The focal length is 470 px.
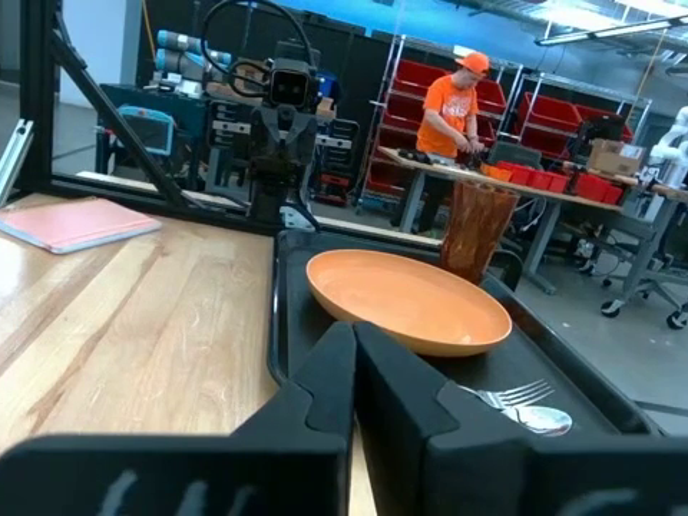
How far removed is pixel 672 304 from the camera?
356.0cm

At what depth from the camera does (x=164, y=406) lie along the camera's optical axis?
12.61 inches

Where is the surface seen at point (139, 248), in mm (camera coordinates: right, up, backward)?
(-258, 12, -563)

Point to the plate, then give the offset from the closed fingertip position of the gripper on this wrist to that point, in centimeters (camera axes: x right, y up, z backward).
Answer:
(409, 298), offset (8.0, -3.3, -48.8)

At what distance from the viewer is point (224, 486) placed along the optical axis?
3.5 centimetres

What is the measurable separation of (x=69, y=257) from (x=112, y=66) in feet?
12.838

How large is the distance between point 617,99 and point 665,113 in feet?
2.068

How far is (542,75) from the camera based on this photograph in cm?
406.3

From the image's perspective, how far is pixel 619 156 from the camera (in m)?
3.351

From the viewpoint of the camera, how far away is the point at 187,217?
0.701 meters

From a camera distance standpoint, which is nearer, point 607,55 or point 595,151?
point 595,151

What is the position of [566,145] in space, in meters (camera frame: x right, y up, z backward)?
(1.808, 0.922, -3.947)

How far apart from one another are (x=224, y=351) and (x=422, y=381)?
35.5cm

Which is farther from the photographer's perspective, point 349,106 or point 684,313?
point 349,106

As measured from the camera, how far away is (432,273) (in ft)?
2.096

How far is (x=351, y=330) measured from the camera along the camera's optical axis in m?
0.098

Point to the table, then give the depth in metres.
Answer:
(174, 330), 0.413 metres

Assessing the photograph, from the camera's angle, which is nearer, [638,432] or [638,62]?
[638,432]

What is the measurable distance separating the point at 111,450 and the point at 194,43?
2744 mm
